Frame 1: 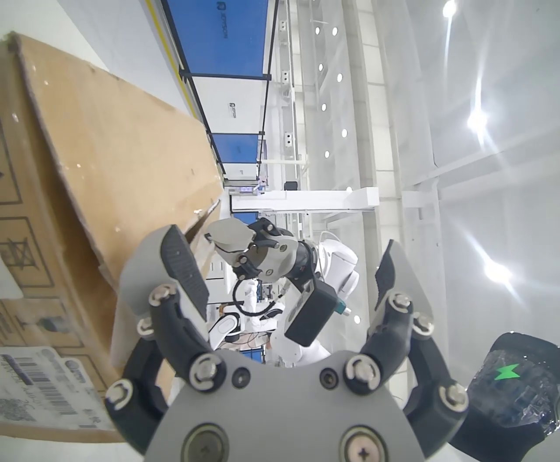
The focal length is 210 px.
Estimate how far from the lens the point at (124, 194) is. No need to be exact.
around 11 cm
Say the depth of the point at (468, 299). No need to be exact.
around 401 cm
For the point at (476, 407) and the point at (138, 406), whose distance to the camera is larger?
the point at (476, 407)
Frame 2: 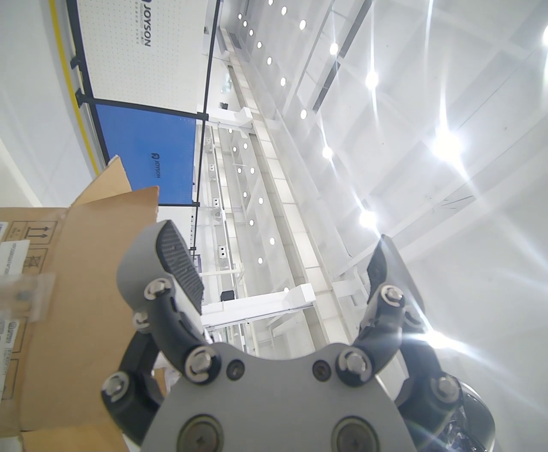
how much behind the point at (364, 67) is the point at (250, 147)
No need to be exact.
around 394 cm
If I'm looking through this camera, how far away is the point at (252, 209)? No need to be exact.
around 896 cm
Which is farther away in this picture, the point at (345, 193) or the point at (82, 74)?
the point at (345, 193)
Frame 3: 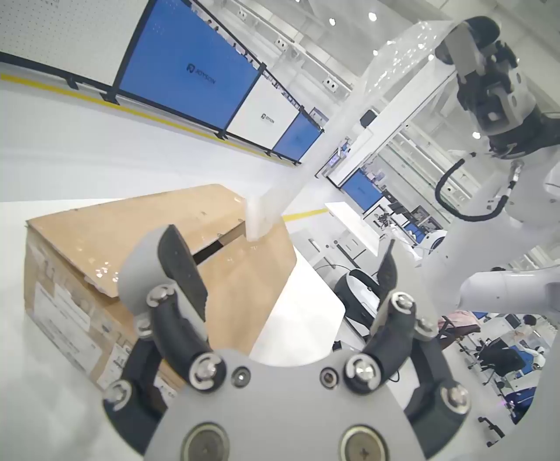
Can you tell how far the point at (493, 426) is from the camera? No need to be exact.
around 234 cm
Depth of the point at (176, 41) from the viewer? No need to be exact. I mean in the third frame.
around 178 cm
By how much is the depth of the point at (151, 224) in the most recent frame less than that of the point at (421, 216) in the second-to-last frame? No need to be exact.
398 cm
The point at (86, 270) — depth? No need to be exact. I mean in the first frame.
around 9 cm
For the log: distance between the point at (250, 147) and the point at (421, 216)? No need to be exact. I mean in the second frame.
around 711 cm
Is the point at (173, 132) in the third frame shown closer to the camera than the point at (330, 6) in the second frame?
yep
